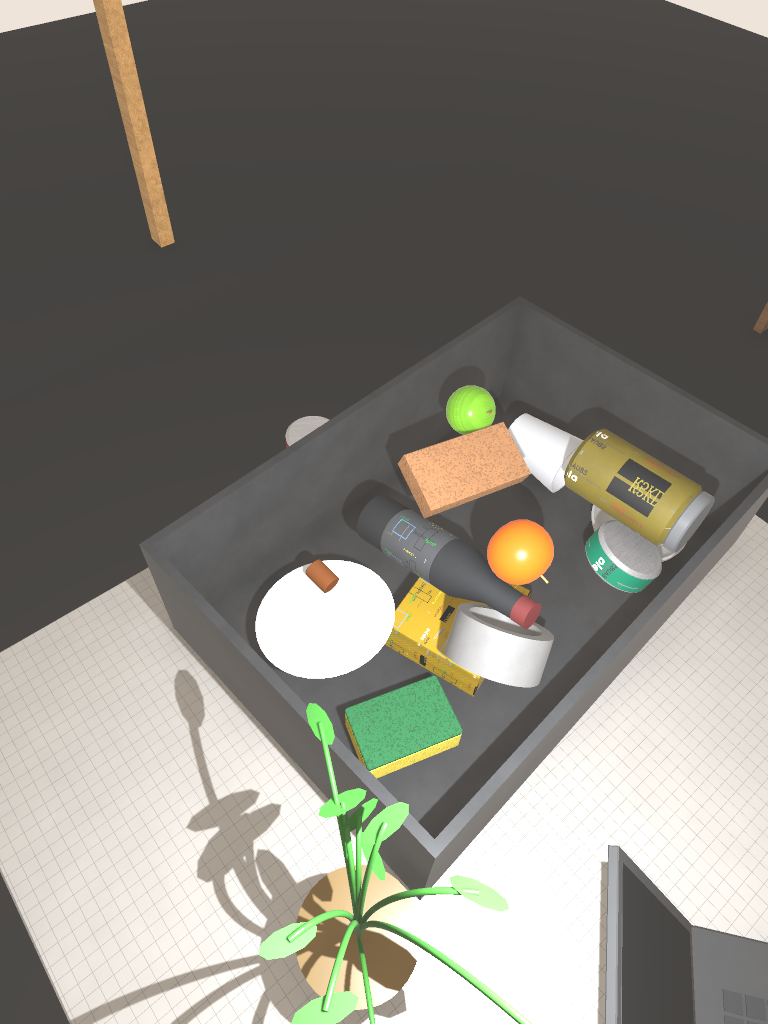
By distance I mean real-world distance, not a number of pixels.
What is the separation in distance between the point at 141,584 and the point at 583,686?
53.7 centimetres

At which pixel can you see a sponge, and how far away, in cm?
(403, 726), 73.9 cm

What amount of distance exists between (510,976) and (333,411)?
1780 millimetres

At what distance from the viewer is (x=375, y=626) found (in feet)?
2.636

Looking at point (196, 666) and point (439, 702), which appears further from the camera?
point (196, 666)

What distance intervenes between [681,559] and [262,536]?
531 millimetres

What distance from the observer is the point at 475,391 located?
33.72 inches

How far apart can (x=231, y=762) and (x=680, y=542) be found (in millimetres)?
541

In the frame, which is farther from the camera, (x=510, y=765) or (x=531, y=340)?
(x=531, y=340)

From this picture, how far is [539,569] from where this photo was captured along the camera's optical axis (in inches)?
28.91

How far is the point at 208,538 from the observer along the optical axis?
77.5 centimetres

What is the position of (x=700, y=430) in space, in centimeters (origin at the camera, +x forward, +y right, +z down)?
(87.7, 38.5, -9.9)

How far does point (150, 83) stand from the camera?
11.959ft

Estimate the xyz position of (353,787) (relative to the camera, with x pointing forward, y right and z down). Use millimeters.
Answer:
(615, -26, 235)

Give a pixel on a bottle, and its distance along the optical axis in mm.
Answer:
(441, 559), 773 mm

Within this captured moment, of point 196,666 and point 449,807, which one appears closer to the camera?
point 449,807

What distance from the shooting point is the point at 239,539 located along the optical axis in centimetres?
81.9

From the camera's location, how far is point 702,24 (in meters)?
4.365

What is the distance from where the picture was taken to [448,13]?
4358 millimetres
